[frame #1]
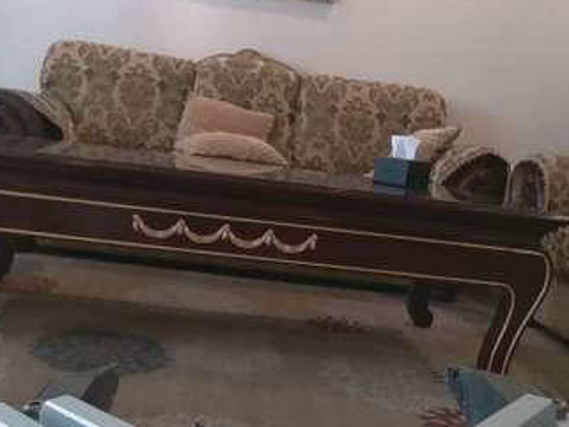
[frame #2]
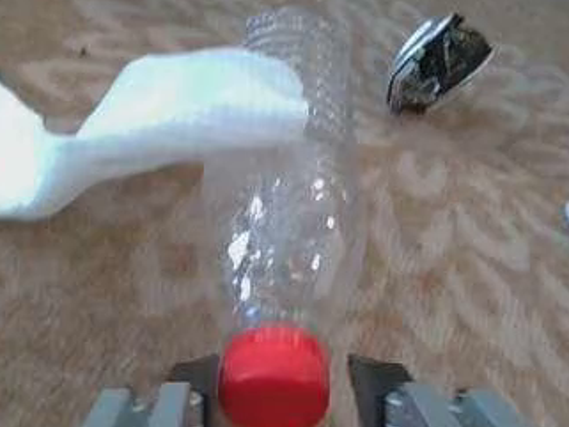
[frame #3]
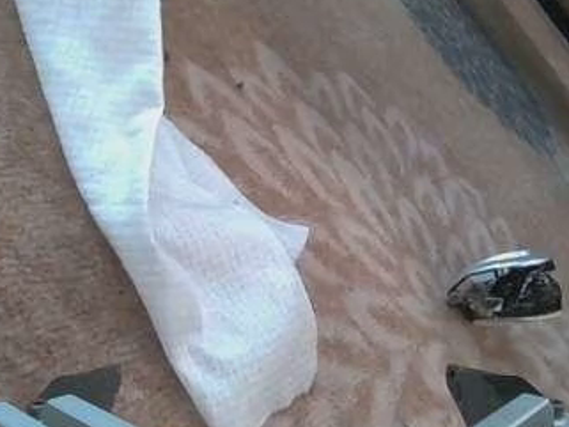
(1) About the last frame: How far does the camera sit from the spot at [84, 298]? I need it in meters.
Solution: 0.23 m.
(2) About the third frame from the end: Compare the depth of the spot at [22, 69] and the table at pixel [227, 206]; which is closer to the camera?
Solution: The table at pixel [227, 206].
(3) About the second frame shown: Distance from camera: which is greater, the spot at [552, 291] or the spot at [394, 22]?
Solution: The spot at [394, 22].
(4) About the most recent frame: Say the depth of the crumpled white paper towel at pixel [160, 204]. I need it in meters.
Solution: 0.28 m.
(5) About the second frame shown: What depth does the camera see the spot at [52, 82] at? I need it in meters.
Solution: 0.35 m.
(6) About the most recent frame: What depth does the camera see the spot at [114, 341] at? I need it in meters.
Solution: 0.23 m.
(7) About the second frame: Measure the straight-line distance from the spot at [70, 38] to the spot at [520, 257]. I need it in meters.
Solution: 0.27 m.
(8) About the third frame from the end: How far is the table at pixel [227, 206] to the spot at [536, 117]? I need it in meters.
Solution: 2.75 m.
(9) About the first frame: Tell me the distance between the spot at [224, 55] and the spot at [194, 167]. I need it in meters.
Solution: 1.91 m.
